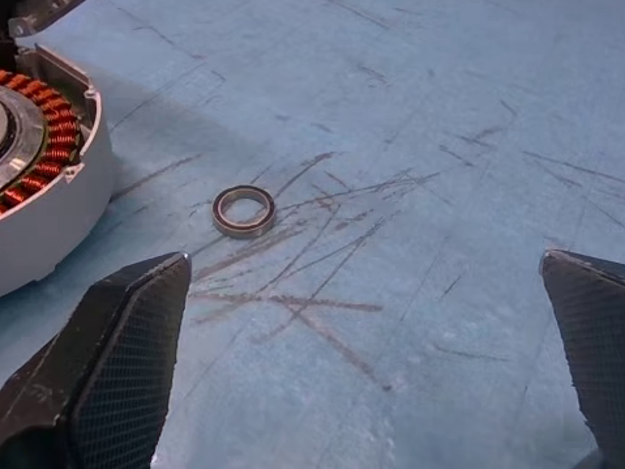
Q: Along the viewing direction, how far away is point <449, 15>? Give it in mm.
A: 271mm.
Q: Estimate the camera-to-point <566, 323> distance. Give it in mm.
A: 97mm.
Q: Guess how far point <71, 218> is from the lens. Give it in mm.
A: 140mm.
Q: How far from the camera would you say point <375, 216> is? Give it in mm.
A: 176mm.
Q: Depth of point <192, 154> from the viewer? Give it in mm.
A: 187mm.
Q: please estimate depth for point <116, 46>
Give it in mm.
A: 224mm.
